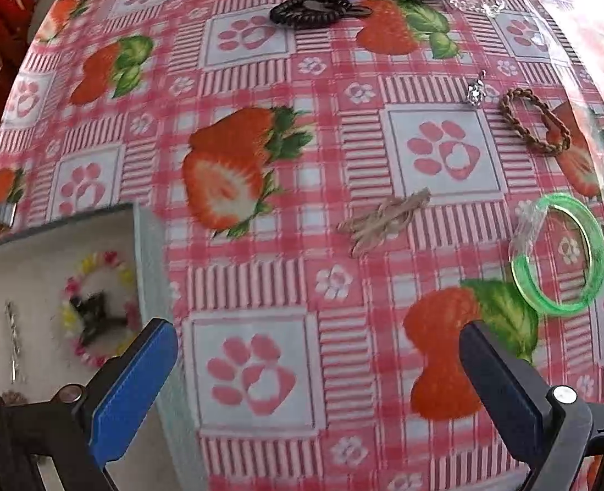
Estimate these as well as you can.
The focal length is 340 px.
the spot at pixel x=369, y=132 further than 10 cm from cam
Answer yes or no.
Answer: yes
Which is at less depth: the spot at pixel x=587, y=257 or the spot at pixel x=204, y=65?
Answer: the spot at pixel x=587, y=257
What's the distance to the spot at pixel x=551, y=82 from the camera position?
Answer: around 20.1 cm
Estimate the distance between the camera and the spot at pixel x=529, y=360.
Answer: around 16.0 cm
